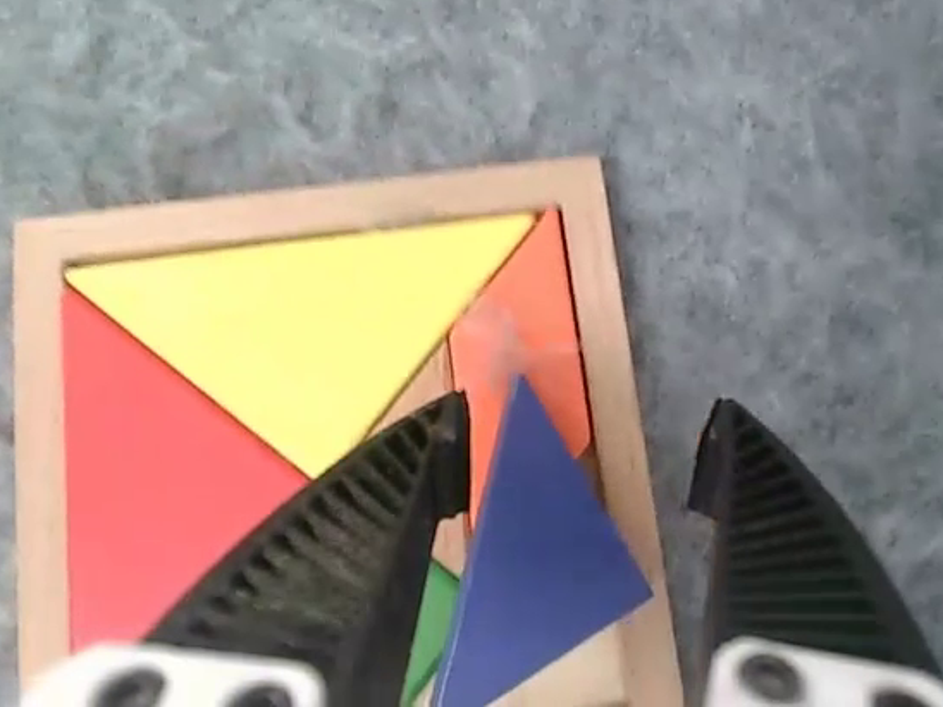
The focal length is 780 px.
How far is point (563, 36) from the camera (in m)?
0.18
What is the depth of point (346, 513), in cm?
9.8
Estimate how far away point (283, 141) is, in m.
0.18
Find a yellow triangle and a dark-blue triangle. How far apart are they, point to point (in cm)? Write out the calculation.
Yellow triangle: pixel (302, 332), depth ≈ 16.1 cm
Dark-blue triangle: pixel (549, 570), depth ≈ 14.4 cm
Gap in the image plane ≈ 6.6 cm
Depth gap = 16.1 - 14.4 = 1.7 cm
Straight-line distance = √(gap in the image plane² + depth gap²) = √(6.6² + 1.7²) = 6.8 cm
